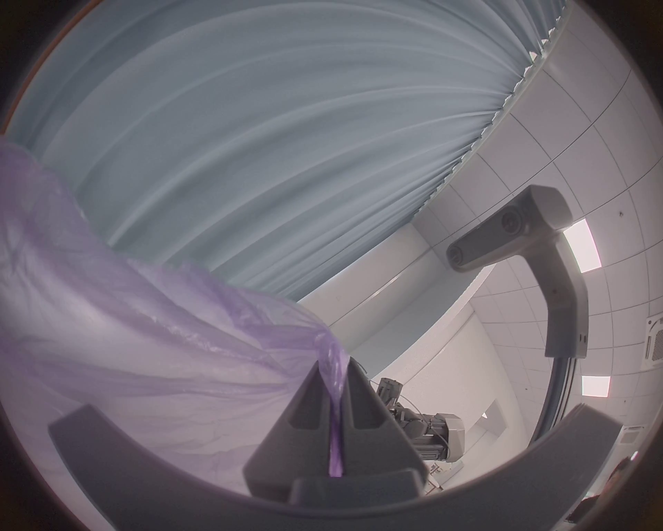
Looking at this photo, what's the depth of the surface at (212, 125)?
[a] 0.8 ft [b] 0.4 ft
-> a
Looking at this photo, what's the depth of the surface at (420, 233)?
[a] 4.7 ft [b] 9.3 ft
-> b
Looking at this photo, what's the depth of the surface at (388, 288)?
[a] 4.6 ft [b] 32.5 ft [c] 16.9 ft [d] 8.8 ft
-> d
